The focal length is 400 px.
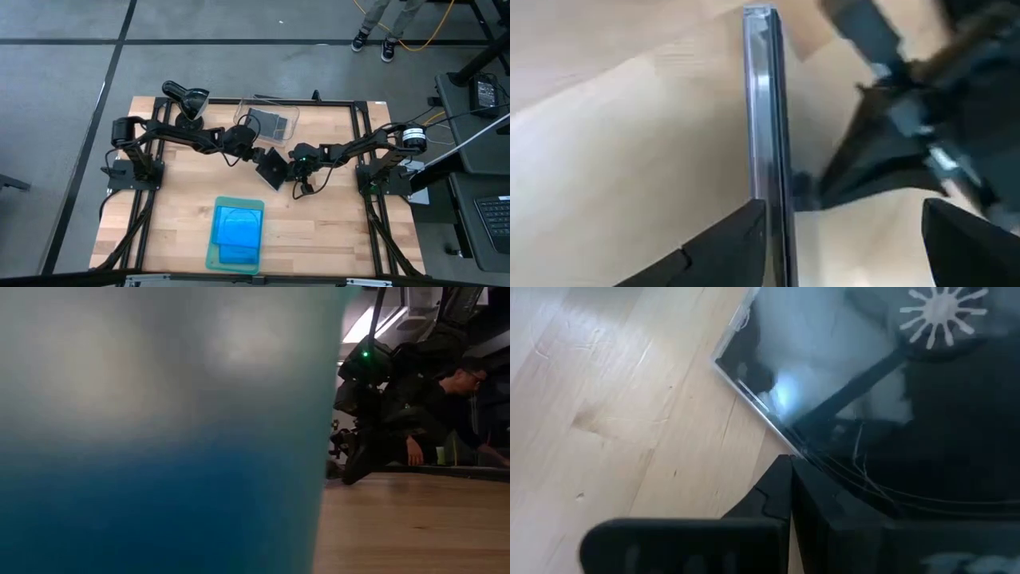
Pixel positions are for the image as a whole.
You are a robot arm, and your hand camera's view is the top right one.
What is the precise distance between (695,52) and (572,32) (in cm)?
6.1

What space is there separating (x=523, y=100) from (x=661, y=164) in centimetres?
6.2

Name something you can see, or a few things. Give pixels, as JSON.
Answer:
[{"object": "case", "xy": [767, 244]}]

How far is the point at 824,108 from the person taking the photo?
28.0 cm

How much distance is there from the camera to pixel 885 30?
189mm

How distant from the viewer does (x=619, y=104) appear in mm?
187

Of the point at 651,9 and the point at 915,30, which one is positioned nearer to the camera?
the point at 651,9

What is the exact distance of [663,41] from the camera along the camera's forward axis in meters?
0.207

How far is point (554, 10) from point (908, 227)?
29.8cm

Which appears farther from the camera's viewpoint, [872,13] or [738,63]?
[738,63]

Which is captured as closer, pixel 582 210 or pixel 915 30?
pixel 582 210

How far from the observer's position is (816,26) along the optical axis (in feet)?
0.946

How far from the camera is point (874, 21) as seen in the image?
0.187 m

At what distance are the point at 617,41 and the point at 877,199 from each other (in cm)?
21.9

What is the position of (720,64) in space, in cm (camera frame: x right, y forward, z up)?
(-2.5, 22.9, 4.4)

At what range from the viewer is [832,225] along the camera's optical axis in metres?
0.275

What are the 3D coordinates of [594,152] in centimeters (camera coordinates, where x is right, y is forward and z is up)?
(-7.3, 17.7, -0.4)

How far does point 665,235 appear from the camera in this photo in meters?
0.194
